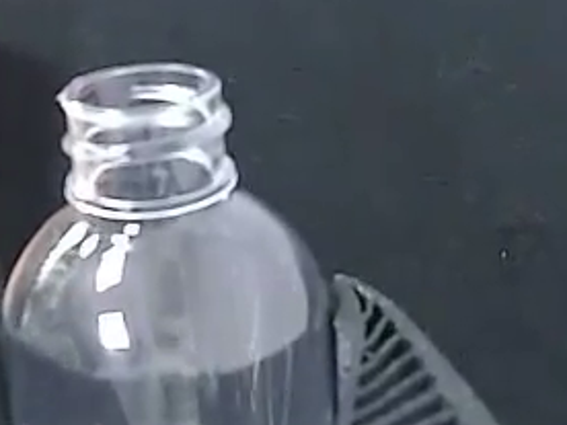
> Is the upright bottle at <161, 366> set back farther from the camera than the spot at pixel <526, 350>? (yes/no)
No
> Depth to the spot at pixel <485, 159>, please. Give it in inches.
Looks like 11.2 inches.
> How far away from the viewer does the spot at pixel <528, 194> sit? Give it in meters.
It's about 0.277 meters away.
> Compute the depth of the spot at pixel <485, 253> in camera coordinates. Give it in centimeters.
Roughly 26.6 centimeters from the viewpoint.
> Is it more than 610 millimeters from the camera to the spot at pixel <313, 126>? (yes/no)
No
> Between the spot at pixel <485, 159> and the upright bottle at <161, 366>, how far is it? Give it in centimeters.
That's roughly 17.6 centimeters.
